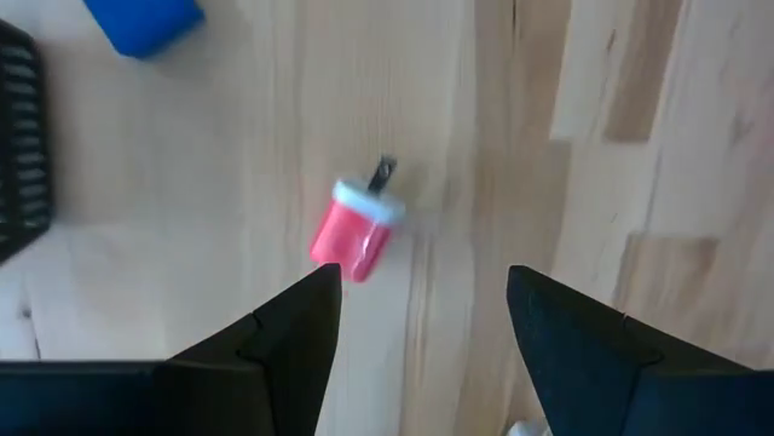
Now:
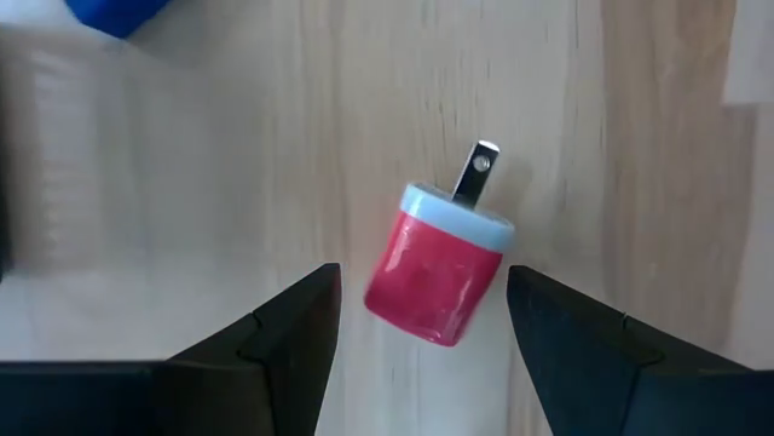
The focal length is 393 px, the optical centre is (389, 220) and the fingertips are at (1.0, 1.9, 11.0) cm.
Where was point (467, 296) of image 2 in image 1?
[371, 253]
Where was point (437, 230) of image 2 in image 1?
[353, 212]
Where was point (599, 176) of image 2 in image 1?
[471, 175]
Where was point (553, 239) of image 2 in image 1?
[439, 214]
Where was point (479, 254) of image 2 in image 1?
[379, 228]
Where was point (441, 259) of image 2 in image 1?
[356, 230]
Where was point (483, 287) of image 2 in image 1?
[381, 247]
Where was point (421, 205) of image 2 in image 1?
[344, 195]
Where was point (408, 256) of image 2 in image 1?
[335, 227]
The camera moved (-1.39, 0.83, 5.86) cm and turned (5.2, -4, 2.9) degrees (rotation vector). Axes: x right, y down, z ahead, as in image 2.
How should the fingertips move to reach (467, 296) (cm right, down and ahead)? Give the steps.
Same point in image 1: (371, 253)
Lens distortion: small
With the camera's turn undone = (371, 253) rotated by (-5.2, 4, -2.9) degrees = (401, 289)
Shift in x = 401 - 467 = -66 px
Pixels from centre = 401 - 389 = 12 px
Depth = (focal length * move right - pixels from centre * move ahead) / shift = (393 * (-1.39) - 12 * 5.86) / (-66) = (-546.27 - 70.32) / (-66) = -616.59 / (-66) = 9.3 cm
Right of the camera = (x - centre x) * depth / focal length = (467 - 389) * 9.3 / 393 = 1.8 cm
Down from the camera = (y - centre y) * depth / focal length = (296 - 220) * 9.3 / 393 = 1.8 cm
From the fingertips = (right, down, depth) - fingertips = (1.8, 1.8, 9.3) - (1.0, 1.9, 11.0) = (0.8, -0.1, -1.7) cm
Between the fingers? yes
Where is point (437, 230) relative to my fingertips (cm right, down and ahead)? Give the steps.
Same point in image 1: (353, 212)
Lens distortion: small
With the camera's turn undone = (353, 212) rotated by (-5.2, 4, -2.9) degrees = (381, 249)
Shift in x = 381 - 437 = -56 px
Pixels from centre = 381 - 389 = -8 px
Depth = (focal length * move right - pixels from centre * move ahead) / shift = (393 * (-1.39) - (-8) * 5.86) / (-56) = (-546.27 - (-46.88)) / (-56) = -499.39 / (-56) = 8.9 cm
Right of the camera = (x - centre x) * depth / focal length = (437 - 389) * 8.9 / 393 = 1.1 cm
Down from the camera = (y - centre y) * depth / focal length = (230 - 220) * 8.9 / 393 = 0.2 cm
From the fingertips = (right, down, depth) - fingertips = (1.1, 0.2, 8.9) - (1.0, 1.9, 11.0) = (0.1, -1.7, -2.1) cm
Between the fingers? no
